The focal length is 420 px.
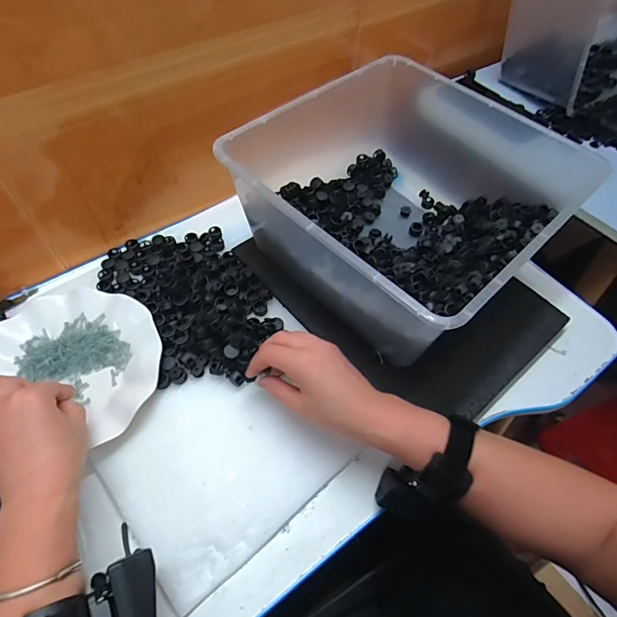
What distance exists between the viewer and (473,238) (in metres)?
0.51

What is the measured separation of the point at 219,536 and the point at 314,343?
0.19 metres

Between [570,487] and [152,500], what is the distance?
1.144 ft

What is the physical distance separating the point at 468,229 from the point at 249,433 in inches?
13.60

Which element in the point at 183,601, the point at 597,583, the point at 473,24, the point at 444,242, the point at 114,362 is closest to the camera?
the point at 597,583

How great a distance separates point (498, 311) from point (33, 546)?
476 millimetres

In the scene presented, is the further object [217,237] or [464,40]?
[464,40]

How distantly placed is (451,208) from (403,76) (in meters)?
0.18

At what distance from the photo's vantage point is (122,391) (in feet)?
1.38

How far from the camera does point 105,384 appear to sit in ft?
1.41

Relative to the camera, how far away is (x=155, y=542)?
35.7 centimetres

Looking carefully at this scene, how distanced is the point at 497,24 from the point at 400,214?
377mm

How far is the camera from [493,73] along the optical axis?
717mm

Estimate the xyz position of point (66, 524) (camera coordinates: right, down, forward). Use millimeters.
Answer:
(-166, 149, 284)

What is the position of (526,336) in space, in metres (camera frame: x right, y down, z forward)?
(0.255, 0.033, 0.482)

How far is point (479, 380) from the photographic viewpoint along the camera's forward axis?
435mm

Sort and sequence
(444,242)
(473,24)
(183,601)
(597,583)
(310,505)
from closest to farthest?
(597,583) → (183,601) → (310,505) → (444,242) → (473,24)

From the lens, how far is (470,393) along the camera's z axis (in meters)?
0.43

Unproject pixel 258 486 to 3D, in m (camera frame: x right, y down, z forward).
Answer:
(-0.046, 0.165, 0.381)

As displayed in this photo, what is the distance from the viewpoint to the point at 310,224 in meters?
0.36

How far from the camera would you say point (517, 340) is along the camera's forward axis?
0.48 metres

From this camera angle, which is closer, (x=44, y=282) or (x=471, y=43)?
(x=44, y=282)
